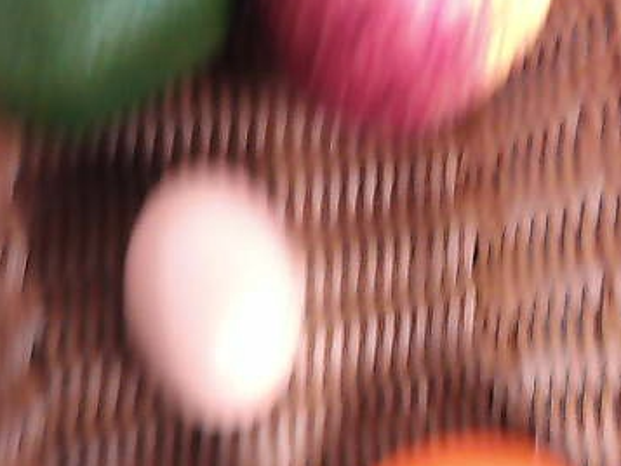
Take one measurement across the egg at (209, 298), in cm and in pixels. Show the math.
Real size: about 4.4 cm
Endpoints: (124, 298), (303, 298)
Apparent size = 303 - 124 = 179 px
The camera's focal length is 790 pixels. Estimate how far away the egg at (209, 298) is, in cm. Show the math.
Distance from the camera = focal length * real size / apparent size = 790 * 4.4 / 179 = 19.4 cm
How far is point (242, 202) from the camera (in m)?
0.194
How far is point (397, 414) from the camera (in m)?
0.233
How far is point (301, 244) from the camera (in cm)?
23.0
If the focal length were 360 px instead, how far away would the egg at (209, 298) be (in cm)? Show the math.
Distance from the camera = focal length * real size / apparent size = 360 * 4.4 / 179 = 8.8 cm
